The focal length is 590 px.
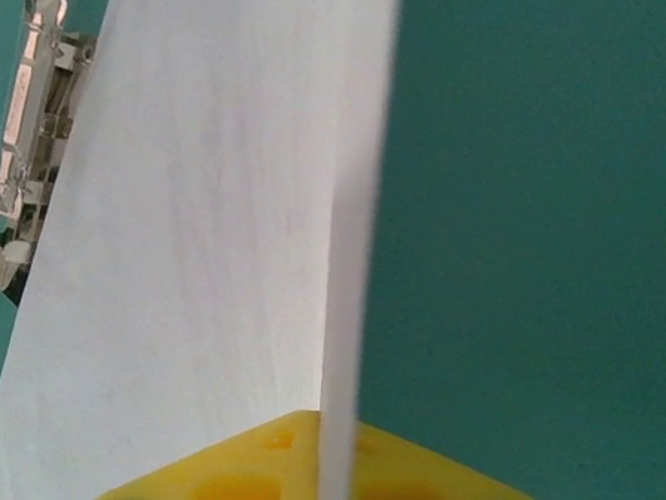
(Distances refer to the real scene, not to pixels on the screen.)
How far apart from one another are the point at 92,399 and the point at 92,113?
95mm

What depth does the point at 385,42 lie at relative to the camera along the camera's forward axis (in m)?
0.143

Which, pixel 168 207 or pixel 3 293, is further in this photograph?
pixel 3 293

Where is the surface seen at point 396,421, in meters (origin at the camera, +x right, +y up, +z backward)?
(0.015, -0.041, -0.142)

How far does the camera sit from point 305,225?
15.4 cm

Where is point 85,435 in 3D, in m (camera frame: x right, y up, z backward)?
(-0.083, -0.062, -0.197)

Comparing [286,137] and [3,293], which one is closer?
[286,137]

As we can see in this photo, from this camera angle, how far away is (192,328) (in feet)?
0.568

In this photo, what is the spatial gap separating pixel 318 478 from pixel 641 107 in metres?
0.099

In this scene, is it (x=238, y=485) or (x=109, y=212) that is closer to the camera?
(x=238, y=485)

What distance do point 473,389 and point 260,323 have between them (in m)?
0.059

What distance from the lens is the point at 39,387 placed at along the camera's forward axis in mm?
207

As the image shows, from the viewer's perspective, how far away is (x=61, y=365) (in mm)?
201

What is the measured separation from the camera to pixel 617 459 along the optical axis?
0.124 m

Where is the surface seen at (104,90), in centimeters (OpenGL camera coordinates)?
(-7.5, 5.3, -18.8)

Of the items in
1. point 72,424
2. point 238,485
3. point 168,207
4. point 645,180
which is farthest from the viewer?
point 72,424

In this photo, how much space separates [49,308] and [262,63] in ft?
0.382

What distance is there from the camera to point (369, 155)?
145mm

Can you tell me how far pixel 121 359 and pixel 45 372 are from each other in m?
0.039

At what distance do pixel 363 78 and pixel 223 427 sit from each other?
104mm

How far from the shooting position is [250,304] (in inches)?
6.40

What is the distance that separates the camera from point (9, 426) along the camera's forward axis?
0.216 metres

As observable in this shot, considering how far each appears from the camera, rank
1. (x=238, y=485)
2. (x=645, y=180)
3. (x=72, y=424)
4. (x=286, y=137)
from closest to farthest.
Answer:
1. (x=238, y=485)
2. (x=645, y=180)
3. (x=286, y=137)
4. (x=72, y=424)
